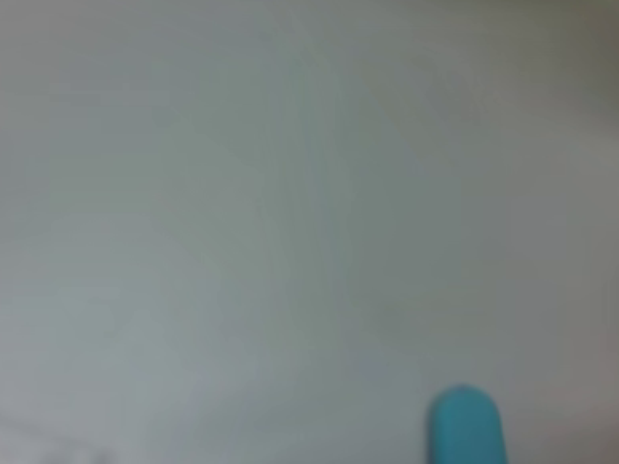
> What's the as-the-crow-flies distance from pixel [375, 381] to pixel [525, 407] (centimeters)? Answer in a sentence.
Between pixel [375, 381] and pixel [525, 407], the distance is 3.3 centimeters.
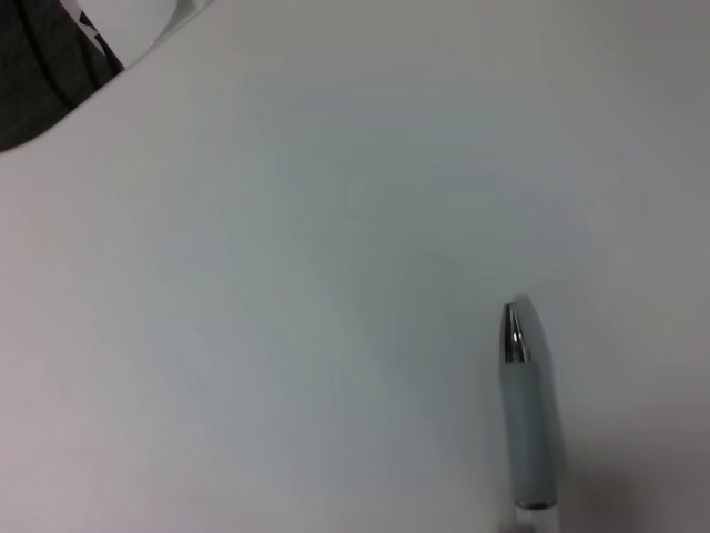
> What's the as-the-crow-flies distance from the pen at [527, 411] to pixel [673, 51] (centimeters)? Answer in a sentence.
Between the pen at [527, 411] and pixel [673, 51], the distance is 10.9 centimeters.
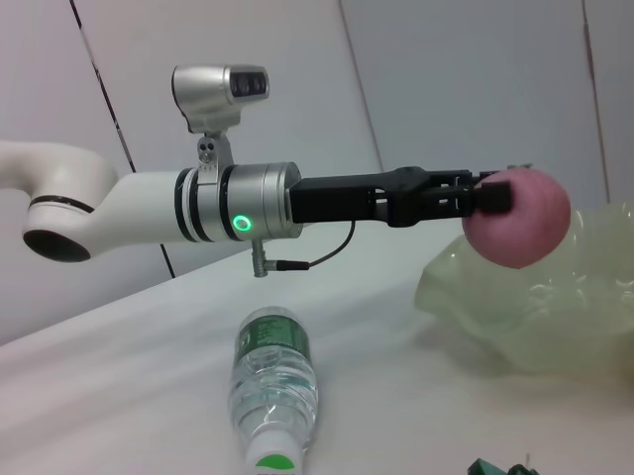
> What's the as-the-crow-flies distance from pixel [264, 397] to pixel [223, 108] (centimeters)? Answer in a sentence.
Between pixel [264, 397] and pixel [223, 108], the distance is 18.6 centimeters.
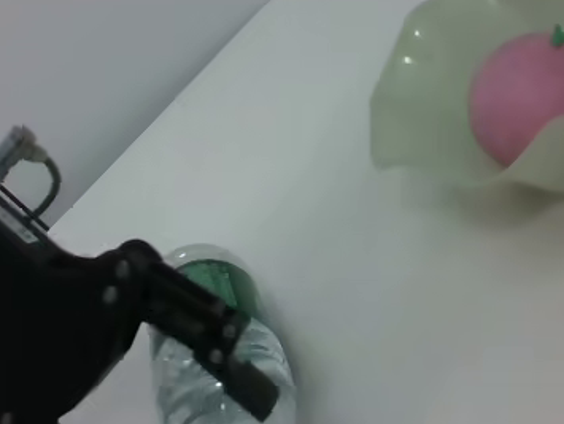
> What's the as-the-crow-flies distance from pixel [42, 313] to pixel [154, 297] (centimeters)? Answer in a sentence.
Between pixel [42, 313] and pixel [154, 297], the distance is 3.7 centimeters.
